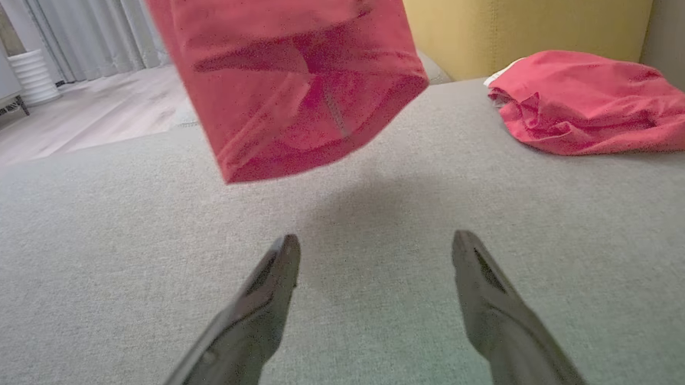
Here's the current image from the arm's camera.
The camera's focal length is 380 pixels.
> What's the extra depth of the spot at (393, 160) beyond the spot at (20, 330)?
Approx. 0.3 feet
> What's the camera's distance to the spot at (592, 148)?
Approx. 0.9 feet
> the depth at the spot at (132, 14)?
Approx. 11.5 feet
> Depth of the spot at (47, 48) from the viewer?
Approx. 11.6 feet
